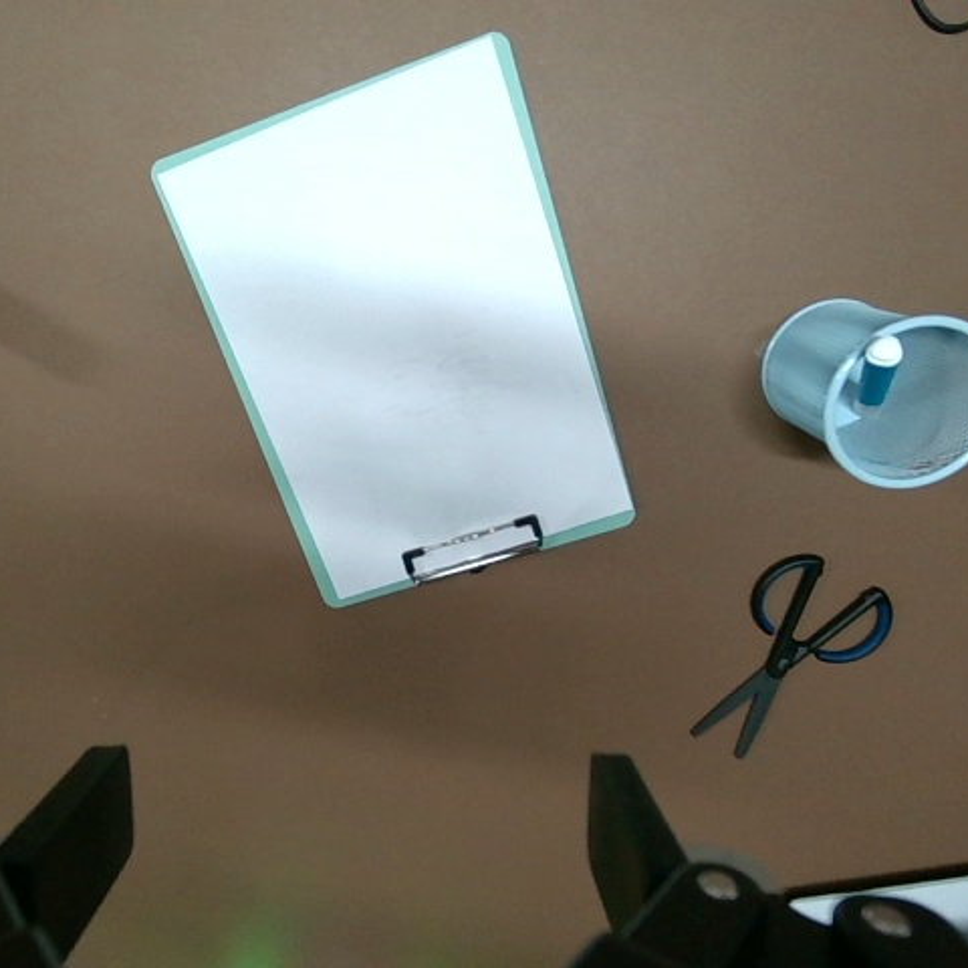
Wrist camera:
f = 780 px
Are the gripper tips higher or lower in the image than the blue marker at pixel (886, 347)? lower
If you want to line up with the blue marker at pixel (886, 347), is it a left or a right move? right
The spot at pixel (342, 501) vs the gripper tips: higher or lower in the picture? higher
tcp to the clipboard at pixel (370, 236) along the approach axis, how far 13.1 in
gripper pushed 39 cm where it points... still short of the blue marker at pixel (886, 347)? no
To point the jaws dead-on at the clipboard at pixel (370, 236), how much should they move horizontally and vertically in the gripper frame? left: 0.6 in; up: 6.9 in
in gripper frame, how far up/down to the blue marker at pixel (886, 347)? up: 4.0 in
